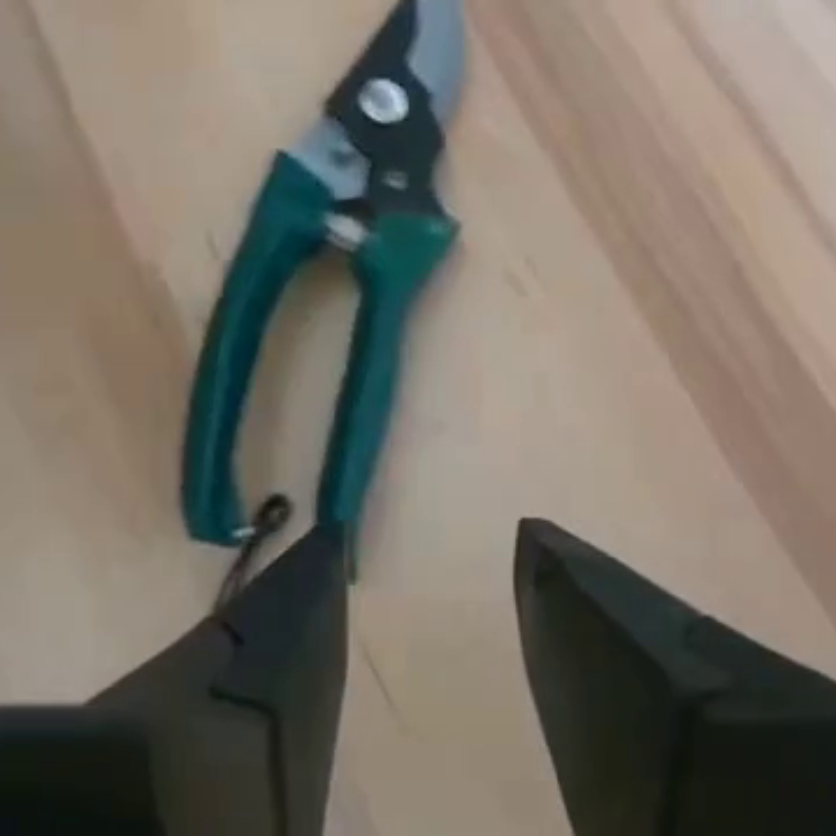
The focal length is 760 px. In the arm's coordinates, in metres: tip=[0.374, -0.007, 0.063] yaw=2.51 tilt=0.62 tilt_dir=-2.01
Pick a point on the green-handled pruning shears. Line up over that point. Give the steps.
Green-handled pruning shears: pixel (372, 349)
Where the gripper would land: (454, 577)
Gap right in the image: about -0.017 m
Gap up in the image: about 0.054 m
Image right, in the arm's axes = (cos(yaw), sin(yaw)) = (cos(2.51), sin(2.51)) = (-0.807, 0.590)
Image up, in the arm's axes = (-sin(yaw), cos(yaw)) = (-0.590, -0.807)
Move = gap right * image right + gap up * image up = -0.017 * (-0.807, 0.590) + 0.054 * (-0.590, -0.807) = (-0.018, -0.054) m
Target = tip + move = (0.374, -0.007) + (-0.018, -0.054) = (0.356, -0.061) m
Distance to move = sqrt((-0.018)^2 + (-0.054)^2) = 0.057 m
Already lined up (within 0.02 m)? 0.057 >= 0.02, so no
